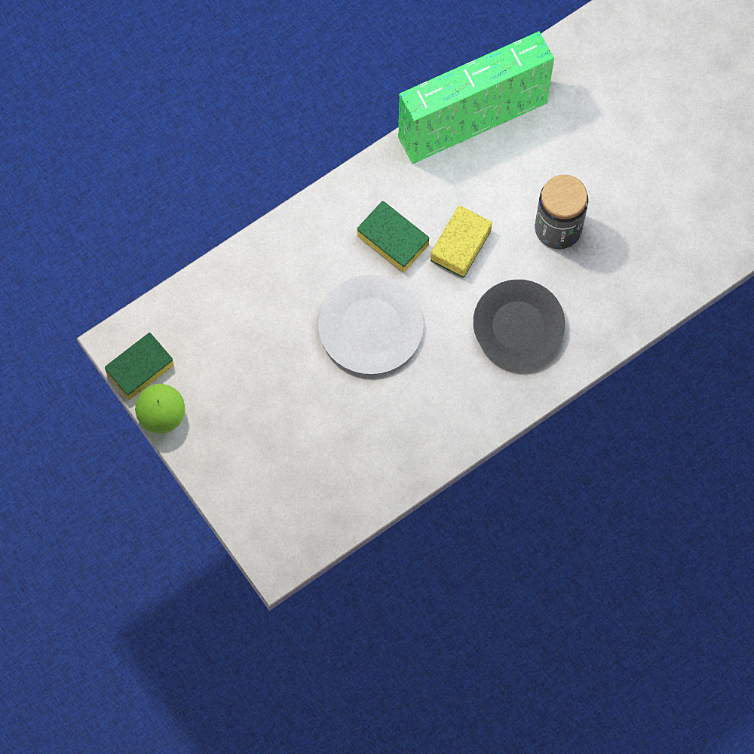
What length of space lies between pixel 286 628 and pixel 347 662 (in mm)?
141

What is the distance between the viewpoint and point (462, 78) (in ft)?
13.599

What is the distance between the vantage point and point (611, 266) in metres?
4.239

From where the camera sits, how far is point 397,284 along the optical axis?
4.213 m

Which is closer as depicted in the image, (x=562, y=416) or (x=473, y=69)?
(x=473, y=69)

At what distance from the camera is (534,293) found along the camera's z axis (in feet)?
13.810

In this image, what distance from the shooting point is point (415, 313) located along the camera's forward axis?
4.198m

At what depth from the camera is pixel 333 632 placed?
491.8cm

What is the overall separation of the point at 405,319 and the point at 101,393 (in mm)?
1074

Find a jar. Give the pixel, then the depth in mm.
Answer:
(561, 212), 4110 mm

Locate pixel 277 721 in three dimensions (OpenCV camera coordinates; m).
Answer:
(-0.195, 0.678, 4.862)

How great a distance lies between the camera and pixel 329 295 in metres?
4.206

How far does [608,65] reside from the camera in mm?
4357

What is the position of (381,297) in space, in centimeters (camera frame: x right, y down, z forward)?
(0.8, -13.5, 421.4)

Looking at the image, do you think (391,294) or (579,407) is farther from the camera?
(579,407)

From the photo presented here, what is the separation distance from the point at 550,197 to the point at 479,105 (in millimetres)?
212

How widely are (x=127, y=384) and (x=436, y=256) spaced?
56.6cm

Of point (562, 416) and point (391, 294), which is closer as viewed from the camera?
point (391, 294)
